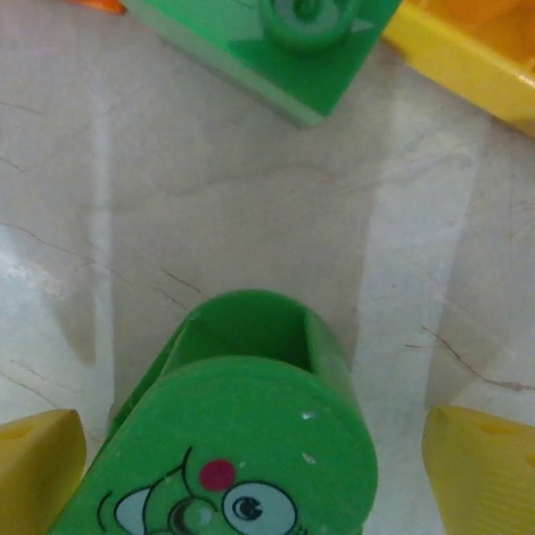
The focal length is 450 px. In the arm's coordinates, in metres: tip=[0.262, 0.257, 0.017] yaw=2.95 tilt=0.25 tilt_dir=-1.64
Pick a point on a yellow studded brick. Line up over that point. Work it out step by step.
Yellow studded brick: at (507, 68)
Where the gripper would land: (252, 432)
Offset right in the image ~ 0.035 m
Offset up in the image ~ 0.066 m
Image right, in the arm's axes = (cos(yaw), sin(yaw)) = (cos(2.95), sin(2.95)) = (-0.982, 0.190)
Image up, in the arm's axes = (-sin(yaw), cos(yaw)) = (-0.190, -0.982)
Move = offset right * image right + offset up * image up = 0.035 * (-0.982, 0.190) + 0.066 * (-0.190, -0.982) = (-0.047, -0.058) m
Target = tip + move = (0.262, 0.257) + (-0.047, -0.058) = (0.215, 0.199) m
Length of the move = sqrt((-0.047)**2 + (-0.058)**2) = 0.075 m
Already lined up (within 0.02 m)? 0.075 >= 0.02, so no
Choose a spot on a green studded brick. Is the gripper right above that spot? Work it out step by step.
Green studded brick: at (279, 35)
Where the gripper would land: (252, 432)
Offset right in the image ~ 0.005 m
Offset up in the image ~ 0.066 m
Image right, in the arm's axes = (cos(yaw), sin(yaw)) = (cos(2.95), sin(2.95)) = (-0.982, 0.190)
Image up, in the arm's axes = (-sin(yaw), cos(yaw)) = (-0.190, -0.982)
Move = offset right * image right + offset up * image up = 0.005 * (-0.982, 0.190) + 0.066 * (-0.190, -0.982) = (-0.017, -0.064) m
Target = tip + move = (0.262, 0.257) + (-0.017, -0.064) = (0.245, 0.193) m
Length of the move = sqrt((-0.017)**2 + (-0.064)**2) = 0.066 m
Lined up (within 0.02 m)? 0.066 >= 0.02, so no
